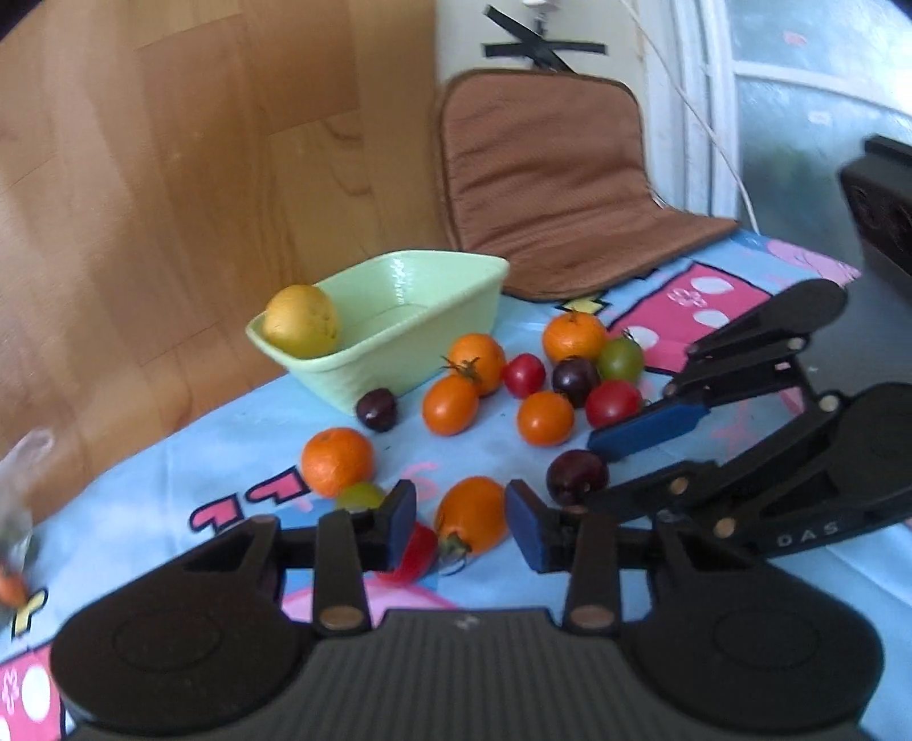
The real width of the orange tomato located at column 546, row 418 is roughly 29mm.
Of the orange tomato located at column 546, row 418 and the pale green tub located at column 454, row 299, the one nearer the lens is the orange tomato.
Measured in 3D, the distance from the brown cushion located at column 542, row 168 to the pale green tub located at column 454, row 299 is 289mm.
